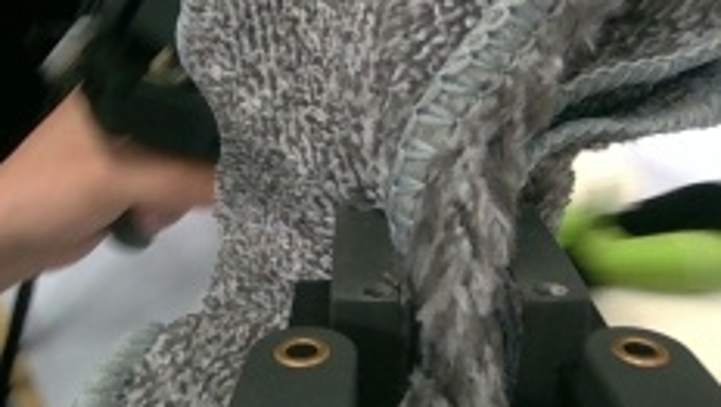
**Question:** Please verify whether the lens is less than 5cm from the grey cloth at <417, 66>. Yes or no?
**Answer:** No.

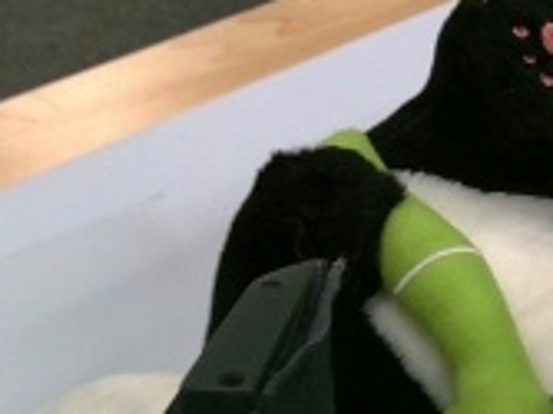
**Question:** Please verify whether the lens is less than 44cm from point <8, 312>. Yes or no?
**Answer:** Yes.

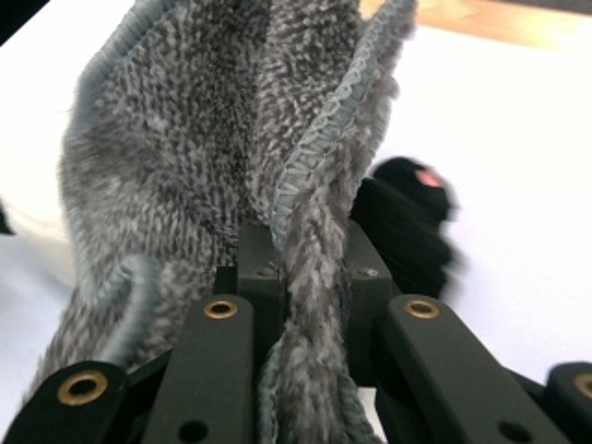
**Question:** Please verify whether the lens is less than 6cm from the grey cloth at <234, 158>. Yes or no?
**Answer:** No.

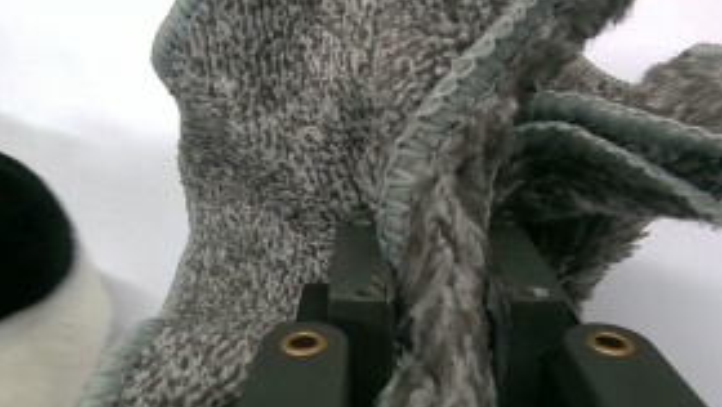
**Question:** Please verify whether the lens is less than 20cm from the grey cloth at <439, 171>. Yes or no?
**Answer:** Yes.

